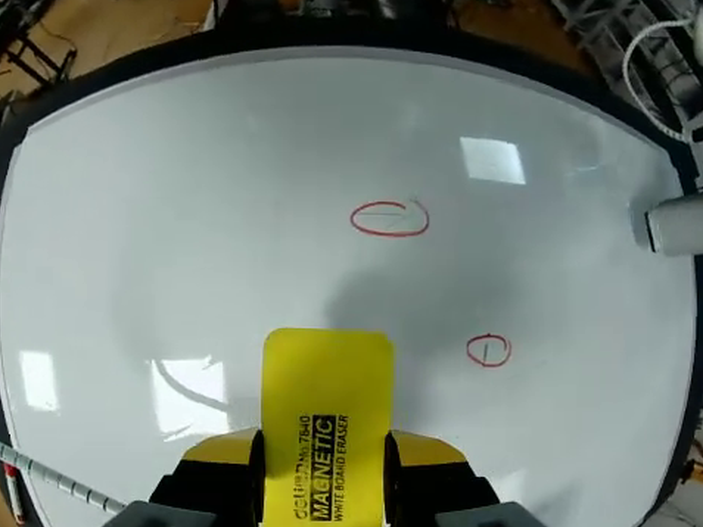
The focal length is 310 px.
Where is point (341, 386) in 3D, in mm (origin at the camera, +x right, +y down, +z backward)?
(-3, 40, -97)

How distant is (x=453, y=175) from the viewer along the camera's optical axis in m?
0.20

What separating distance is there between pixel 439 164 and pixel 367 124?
0.186ft

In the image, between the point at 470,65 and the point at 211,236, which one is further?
the point at 470,65

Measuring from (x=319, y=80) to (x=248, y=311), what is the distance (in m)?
0.17

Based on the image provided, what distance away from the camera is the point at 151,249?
177mm

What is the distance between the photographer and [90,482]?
0.14m

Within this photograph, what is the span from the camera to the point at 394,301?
0.616ft

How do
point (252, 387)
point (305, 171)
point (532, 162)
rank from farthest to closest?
1. point (532, 162)
2. point (305, 171)
3. point (252, 387)

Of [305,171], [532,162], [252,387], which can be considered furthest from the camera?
[532,162]

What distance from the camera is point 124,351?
0.541 ft

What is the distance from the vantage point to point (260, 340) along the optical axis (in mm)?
176

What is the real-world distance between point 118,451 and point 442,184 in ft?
1.01

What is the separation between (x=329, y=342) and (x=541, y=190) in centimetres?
21.4

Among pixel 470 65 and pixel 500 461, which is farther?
pixel 470 65

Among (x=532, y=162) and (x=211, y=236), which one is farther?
(x=532, y=162)

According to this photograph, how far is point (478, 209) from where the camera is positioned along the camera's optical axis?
202 mm

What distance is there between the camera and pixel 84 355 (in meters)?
0.16

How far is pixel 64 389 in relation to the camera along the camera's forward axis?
0.15 m

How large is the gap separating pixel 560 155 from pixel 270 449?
11.86 inches

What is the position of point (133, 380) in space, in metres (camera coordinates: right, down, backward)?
(-0.149, 0.077, -0.163)

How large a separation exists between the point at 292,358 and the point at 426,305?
0.371 feet

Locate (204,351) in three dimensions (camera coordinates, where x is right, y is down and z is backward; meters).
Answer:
(-0.091, 0.053, -0.172)
